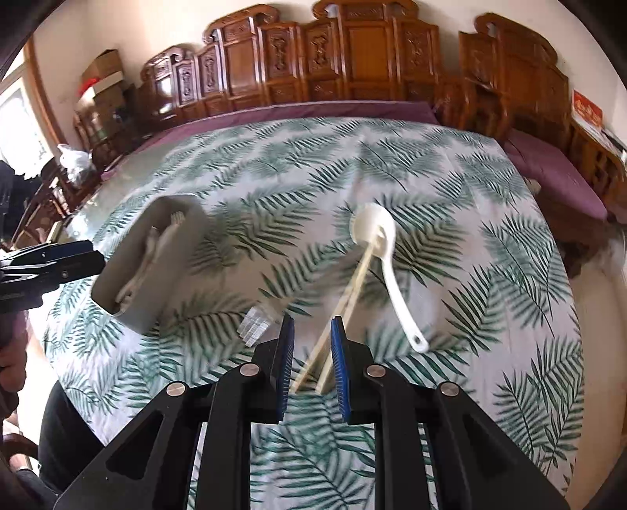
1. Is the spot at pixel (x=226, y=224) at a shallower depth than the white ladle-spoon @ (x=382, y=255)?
No.
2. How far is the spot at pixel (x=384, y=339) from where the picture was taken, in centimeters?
I'd estimate 21.3 centimeters.
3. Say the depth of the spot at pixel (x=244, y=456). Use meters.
Depth: 0.045 meters.
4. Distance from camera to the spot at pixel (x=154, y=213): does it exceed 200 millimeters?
Yes.
